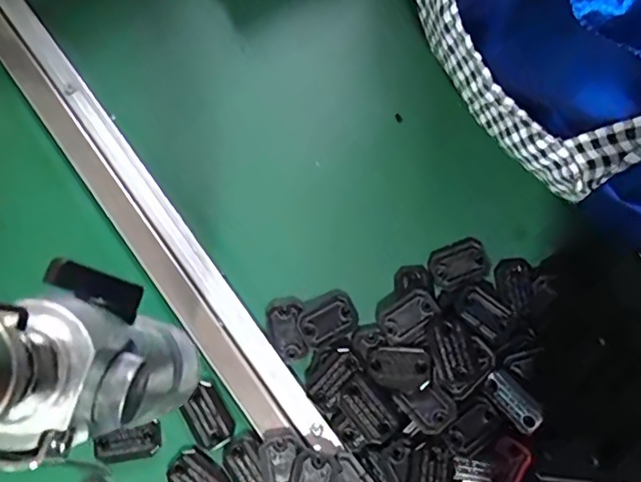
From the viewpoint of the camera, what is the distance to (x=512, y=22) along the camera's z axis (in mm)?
265

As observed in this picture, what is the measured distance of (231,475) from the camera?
355mm

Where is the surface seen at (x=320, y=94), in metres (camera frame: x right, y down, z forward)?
(0.000, -0.128, 0.476)

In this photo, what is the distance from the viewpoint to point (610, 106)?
23.9cm

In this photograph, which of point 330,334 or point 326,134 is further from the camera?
point 326,134

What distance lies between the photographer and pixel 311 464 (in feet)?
1.117

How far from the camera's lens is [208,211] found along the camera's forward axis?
472 mm

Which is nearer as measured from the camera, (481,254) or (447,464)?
(447,464)

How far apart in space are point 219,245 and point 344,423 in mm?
202

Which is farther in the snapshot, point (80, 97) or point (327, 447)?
point (80, 97)

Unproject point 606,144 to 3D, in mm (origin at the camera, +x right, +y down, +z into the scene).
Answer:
(130, -44, 247)

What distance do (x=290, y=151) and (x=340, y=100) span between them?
0.205 feet

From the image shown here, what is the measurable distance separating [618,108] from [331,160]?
28.8 cm

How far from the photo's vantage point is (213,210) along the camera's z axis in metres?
0.474

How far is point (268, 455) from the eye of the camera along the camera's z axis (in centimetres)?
35.0

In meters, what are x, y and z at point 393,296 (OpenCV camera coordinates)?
(0.052, 0.039, 0.384)

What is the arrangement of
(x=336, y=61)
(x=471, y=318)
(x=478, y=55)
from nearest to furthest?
(x=478, y=55) → (x=471, y=318) → (x=336, y=61)

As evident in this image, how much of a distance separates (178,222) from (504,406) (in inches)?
9.97

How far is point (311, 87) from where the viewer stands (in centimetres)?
47.1

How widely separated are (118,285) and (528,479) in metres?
0.293

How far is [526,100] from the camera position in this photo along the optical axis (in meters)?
0.275

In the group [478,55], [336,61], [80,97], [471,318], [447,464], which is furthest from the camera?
[336,61]

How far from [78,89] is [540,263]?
0.364 metres
